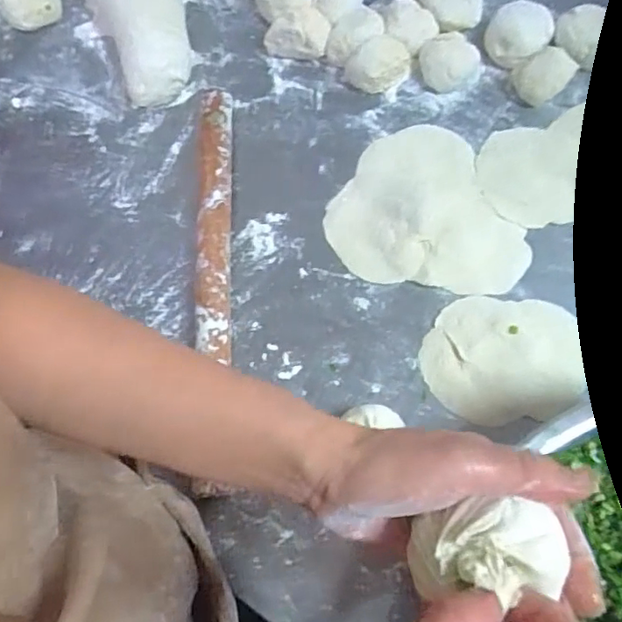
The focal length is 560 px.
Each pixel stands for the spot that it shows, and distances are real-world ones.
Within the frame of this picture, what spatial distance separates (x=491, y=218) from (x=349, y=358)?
0.202 m

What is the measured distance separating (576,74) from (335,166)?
275mm

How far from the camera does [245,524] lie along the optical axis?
48.9 centimetres

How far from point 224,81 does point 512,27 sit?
0.318 m

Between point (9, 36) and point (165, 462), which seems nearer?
point (165, 462)

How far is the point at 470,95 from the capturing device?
61.2cm

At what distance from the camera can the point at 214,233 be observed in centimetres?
53.9

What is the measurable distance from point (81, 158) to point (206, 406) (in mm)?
452

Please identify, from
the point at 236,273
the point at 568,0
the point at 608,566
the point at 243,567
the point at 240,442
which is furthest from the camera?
the point at 568,0

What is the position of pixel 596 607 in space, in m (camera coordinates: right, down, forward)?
(0.119, 0.124, 0.234)

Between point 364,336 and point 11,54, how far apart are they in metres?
0.525

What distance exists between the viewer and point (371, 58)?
1.986ft

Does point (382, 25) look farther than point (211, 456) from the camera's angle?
Yes

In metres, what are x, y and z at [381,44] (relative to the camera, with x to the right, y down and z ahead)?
(0.076, -0.288, 0.602)

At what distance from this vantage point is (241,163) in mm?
607

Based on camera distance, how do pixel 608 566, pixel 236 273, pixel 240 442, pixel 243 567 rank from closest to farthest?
pixel 240 442 → pixel 608 566 → pixel 243 567 → pixel 236 273

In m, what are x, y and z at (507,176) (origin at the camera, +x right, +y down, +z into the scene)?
(0.202, -0.138, 0.574)

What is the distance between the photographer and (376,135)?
60.1 centimetres

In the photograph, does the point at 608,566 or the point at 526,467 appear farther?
the point at 608,566

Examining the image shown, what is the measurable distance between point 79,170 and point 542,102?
1.641 feet

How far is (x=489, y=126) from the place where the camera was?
0.603 metres

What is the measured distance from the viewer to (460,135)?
1.957ft

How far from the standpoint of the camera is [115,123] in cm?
62.0
